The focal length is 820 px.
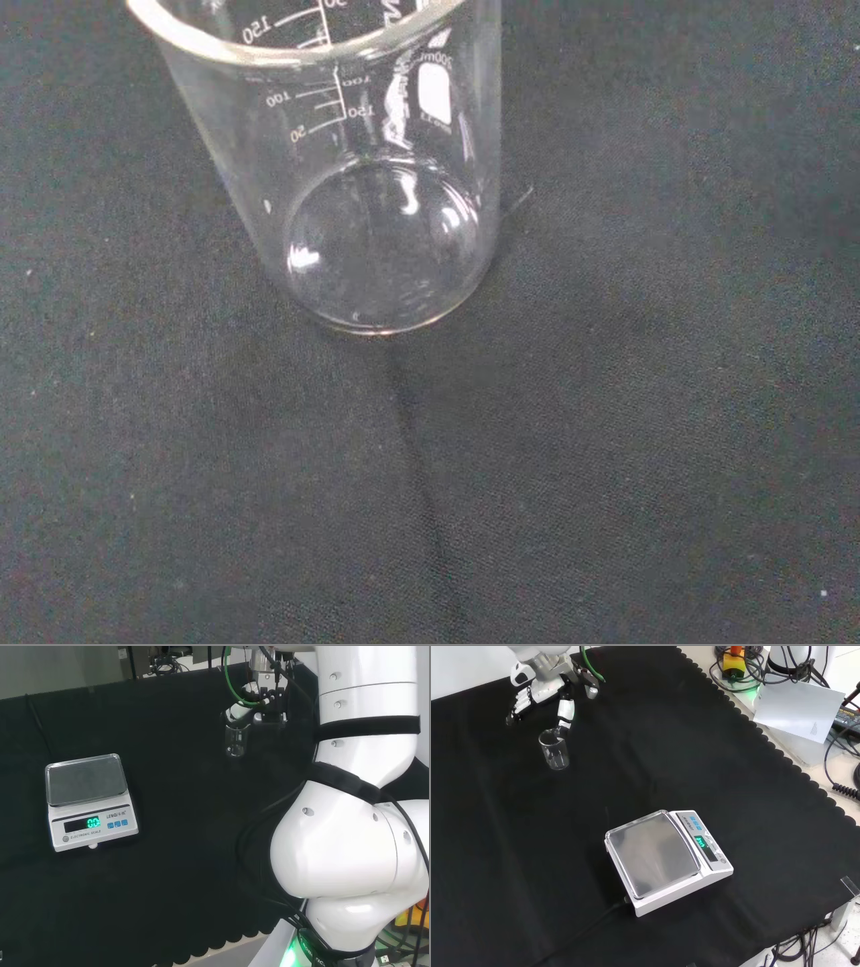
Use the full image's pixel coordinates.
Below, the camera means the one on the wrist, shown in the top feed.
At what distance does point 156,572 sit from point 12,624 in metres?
0.04

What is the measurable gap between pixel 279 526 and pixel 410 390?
0.05 m

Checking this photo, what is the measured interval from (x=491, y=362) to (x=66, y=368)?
11.5 cm

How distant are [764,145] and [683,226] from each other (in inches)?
1.51

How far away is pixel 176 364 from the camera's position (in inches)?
8.76

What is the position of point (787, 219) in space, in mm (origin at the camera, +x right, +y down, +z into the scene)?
(98, -29, 229)

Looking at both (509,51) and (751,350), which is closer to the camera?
(751,350)

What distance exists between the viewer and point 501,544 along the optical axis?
0.19 m

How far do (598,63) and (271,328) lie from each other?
0.441 ft

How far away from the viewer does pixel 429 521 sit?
0.20 metres

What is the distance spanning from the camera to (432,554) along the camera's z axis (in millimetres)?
193

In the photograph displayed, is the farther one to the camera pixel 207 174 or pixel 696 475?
pixel 207 174

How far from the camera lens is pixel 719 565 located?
0.19m

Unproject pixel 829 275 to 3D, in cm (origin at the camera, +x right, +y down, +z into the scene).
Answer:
(10.5, -1.3, 22.0)

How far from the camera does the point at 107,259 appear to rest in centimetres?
24.1

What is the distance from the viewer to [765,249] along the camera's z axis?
225 millimetres

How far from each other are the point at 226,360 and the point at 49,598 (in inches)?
2.77

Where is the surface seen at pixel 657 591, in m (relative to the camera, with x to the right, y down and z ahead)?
(0.050, 0.060, 0.185)

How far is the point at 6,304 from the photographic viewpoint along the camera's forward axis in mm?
236

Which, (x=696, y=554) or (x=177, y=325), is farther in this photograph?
(x=177, y=325)

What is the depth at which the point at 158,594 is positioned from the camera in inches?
7.62
